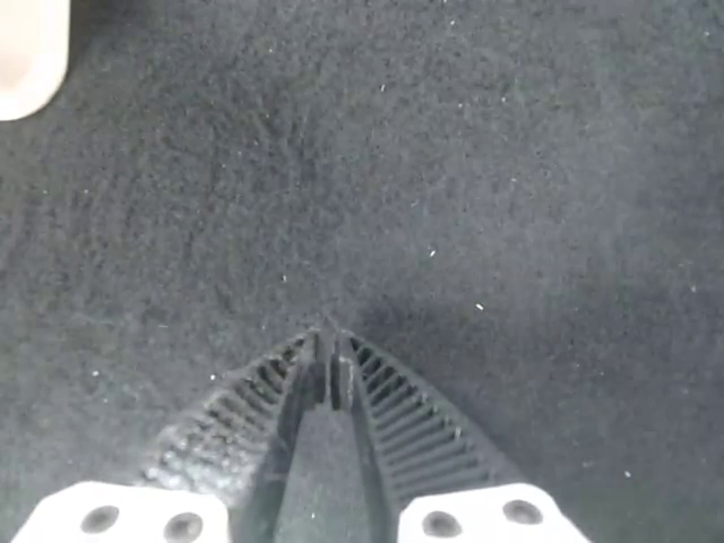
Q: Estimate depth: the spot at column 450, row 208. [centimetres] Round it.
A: 15
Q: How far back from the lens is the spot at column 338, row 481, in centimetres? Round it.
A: 15
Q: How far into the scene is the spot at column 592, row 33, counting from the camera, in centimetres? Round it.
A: 15
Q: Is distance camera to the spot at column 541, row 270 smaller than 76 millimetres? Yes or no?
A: No
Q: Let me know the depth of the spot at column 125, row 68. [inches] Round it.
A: 6
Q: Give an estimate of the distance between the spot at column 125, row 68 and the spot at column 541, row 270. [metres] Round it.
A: 0.14
